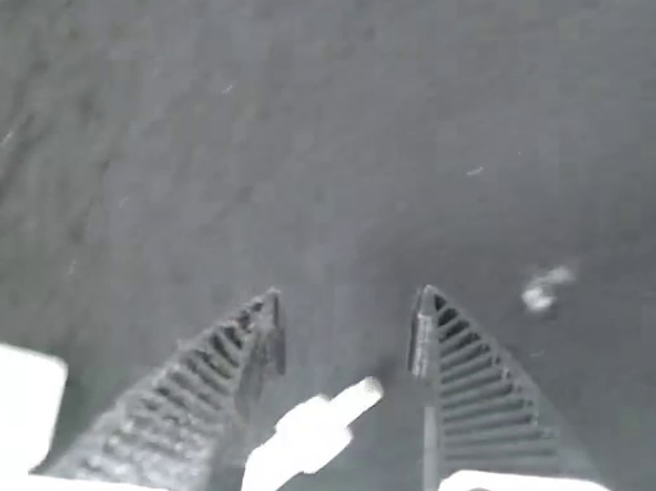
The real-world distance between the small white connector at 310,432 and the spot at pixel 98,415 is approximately 2.3in.
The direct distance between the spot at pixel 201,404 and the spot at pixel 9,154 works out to 4.4in.
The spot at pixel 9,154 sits 6.5in from the camera.
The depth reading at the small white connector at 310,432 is 6.1in.
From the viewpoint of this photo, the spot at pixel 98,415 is 6.4in away.
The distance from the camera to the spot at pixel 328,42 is 6.1in.
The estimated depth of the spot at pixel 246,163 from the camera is 6.2in.
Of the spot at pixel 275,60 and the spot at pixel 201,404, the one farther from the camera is the spot at pixel 275,60.
